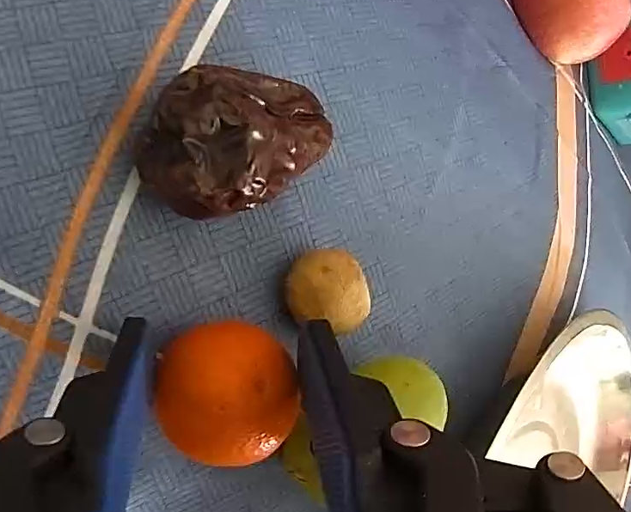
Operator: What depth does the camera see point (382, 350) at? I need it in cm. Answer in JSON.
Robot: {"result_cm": 18}
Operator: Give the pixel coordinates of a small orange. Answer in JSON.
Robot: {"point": [225, 393]}
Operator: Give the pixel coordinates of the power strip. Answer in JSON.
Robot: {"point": null}
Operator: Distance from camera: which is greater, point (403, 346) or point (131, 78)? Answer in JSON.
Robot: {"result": "point (403, 346)"}
